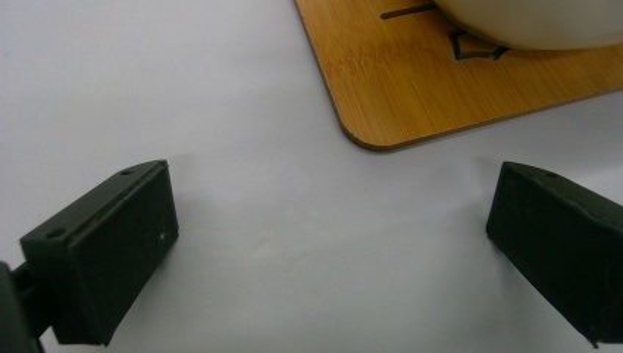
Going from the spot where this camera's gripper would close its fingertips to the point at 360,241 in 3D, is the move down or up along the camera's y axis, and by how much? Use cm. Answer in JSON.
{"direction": "down", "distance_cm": 2.4}

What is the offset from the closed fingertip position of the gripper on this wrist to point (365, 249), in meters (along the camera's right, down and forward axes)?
(0.011, 0.027, 0.014)

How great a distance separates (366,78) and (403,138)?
35 millimetres

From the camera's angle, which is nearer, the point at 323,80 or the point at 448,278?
the point at 448,278

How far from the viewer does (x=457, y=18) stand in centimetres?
14.9

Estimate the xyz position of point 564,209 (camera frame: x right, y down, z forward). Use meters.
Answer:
(0.058, 0.008, 0.073)

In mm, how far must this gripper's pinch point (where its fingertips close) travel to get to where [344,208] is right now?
23

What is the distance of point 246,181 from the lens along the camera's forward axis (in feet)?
0.44

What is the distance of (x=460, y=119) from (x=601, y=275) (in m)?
0.09

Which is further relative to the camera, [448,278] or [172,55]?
[172,55]

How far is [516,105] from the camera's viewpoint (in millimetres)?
145

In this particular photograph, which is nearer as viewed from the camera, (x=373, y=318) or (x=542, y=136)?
(x=373, y=318)

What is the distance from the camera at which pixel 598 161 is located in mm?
139

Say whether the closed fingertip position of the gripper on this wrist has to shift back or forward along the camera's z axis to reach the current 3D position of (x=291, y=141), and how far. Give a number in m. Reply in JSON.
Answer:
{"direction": "forward", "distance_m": 0.030}

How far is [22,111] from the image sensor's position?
14.6 centimetres

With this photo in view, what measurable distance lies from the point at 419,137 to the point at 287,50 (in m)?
0.08

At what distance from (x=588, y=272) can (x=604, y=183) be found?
96 millimetres

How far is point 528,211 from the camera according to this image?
84 millimetres

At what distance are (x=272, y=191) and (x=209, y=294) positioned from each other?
46 millimetres

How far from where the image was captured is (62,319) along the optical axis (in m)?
0.06

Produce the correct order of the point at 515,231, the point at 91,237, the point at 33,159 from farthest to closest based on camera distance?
the point at 33,159 > the point at 515,231 > the point at 91,237

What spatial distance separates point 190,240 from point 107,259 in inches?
2.30

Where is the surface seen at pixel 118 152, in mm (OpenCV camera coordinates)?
(-85, -11, 139)

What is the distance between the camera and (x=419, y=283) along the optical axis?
0.397 ft

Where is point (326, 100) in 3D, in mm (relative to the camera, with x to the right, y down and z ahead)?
(7, -35, 148)

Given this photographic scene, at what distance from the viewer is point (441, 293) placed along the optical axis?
0.12 meters

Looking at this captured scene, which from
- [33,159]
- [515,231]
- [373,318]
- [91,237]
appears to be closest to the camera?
[91,237]
